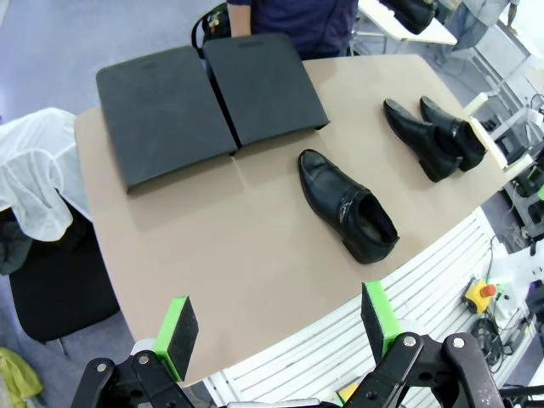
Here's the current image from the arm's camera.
distance from the white cloth near [38, 152] to the shoe near [346, 204]?
83.5 cm

Checking: how far is the white cloth near [38, 152] from my camera right now?
68.8 cm

Compute the depth of the shoe near [346, 204] in camera coordinates.
55.9 cm

will need to grip the shoe near [346, 204], how wide is it
10.0 cm

